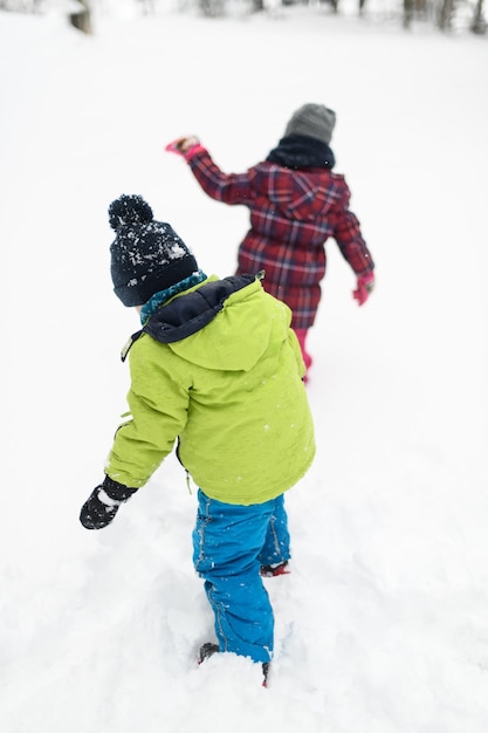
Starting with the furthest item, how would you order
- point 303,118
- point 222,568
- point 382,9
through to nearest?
point 382,9 → point 303,118 → point 222,568

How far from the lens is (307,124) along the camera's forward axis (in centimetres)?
236

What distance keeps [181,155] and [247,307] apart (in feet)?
6.19

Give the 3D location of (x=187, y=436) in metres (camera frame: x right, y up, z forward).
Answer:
(-0.16, -0.20, 1.44)

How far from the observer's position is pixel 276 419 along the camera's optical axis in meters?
1.42

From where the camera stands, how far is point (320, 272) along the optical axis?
269 centimetres

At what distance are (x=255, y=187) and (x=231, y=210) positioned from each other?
8.39ft

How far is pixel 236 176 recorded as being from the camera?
2633 millimetres

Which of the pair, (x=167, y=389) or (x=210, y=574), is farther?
(x=210, y=574)

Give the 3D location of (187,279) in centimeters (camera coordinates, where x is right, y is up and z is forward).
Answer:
(-15, 23, 130)

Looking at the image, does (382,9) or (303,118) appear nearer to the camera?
(303,118)

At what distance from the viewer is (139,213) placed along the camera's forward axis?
1.30 meters

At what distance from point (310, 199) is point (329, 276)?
6.07 ft

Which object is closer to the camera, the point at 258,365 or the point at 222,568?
the point at 258,365

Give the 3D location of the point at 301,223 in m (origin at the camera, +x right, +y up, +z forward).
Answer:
(0.29, 0.72, 2.50)

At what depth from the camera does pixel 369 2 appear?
51.0 ft

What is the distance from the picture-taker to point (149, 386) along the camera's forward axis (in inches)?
50.2

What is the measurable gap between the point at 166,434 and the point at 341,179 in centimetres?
173

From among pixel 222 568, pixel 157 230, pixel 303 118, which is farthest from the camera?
pixel 303 118

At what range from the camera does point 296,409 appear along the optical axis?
1.48m

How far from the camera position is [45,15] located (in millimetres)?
7000

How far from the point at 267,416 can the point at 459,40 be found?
1293cm

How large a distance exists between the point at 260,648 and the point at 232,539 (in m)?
0.40
